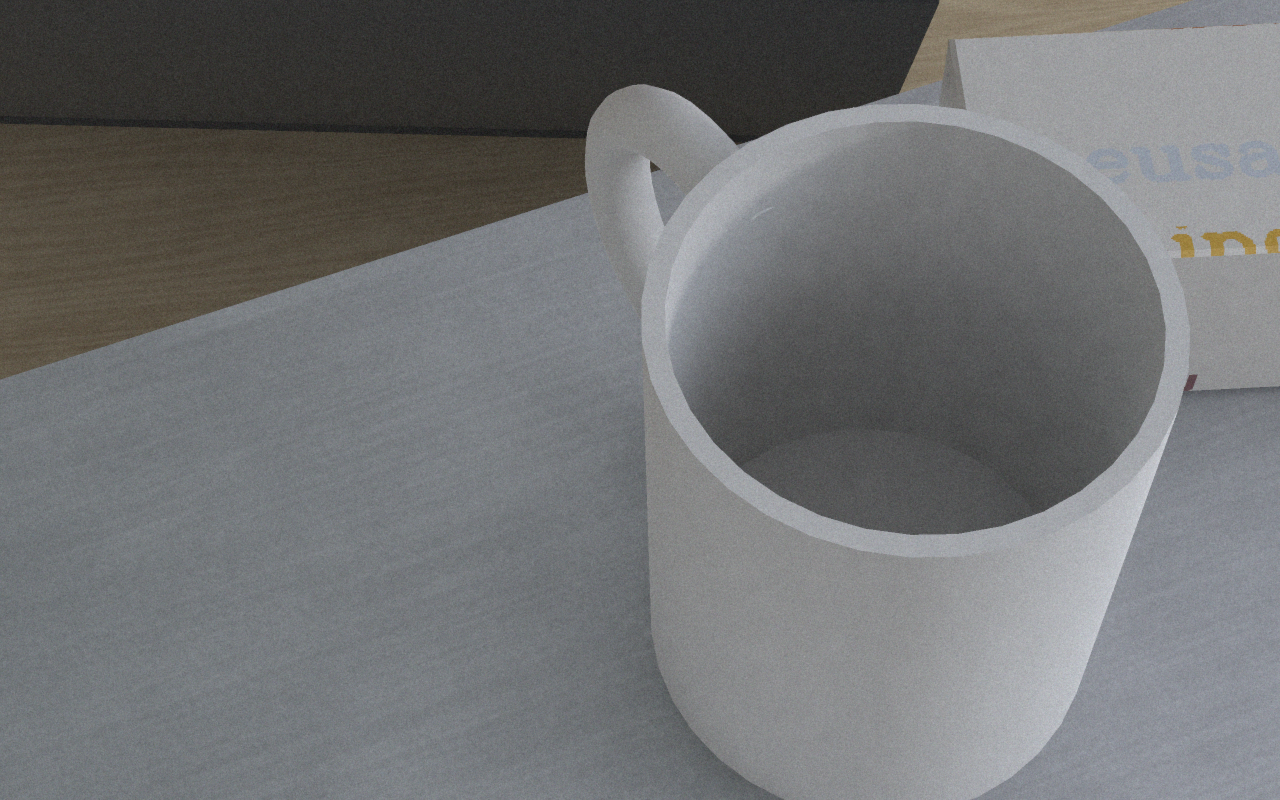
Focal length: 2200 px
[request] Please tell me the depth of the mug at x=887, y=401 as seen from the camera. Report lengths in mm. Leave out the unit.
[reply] 349
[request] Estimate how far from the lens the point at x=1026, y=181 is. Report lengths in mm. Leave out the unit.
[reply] 293
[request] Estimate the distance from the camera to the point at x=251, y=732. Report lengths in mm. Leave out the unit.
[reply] 335
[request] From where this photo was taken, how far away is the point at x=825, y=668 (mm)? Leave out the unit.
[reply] 286
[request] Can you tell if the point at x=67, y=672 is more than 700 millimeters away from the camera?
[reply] No.
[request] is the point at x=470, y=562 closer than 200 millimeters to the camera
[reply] No.
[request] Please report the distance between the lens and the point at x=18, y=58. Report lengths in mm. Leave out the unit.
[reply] 606
